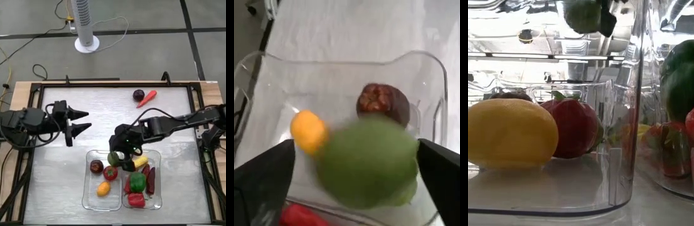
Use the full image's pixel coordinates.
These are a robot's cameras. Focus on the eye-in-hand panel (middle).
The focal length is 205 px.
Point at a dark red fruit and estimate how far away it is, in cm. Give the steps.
Position in the image: (384, 101)
Endpoints: (382, 114), (389, 85)
Apparent size = √((389 - 382)² + (114 - 85)²) = 30 px
Actual size ≈ 3.7 cm
Distance = focal length × actual size / apparent size = 205 × 3.7 / 30 = 25.3 cm
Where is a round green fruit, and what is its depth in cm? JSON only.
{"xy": [367, 164], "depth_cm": 10.8}
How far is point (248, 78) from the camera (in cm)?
41.5
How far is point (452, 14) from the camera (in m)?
0.353
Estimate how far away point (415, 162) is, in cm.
10.8
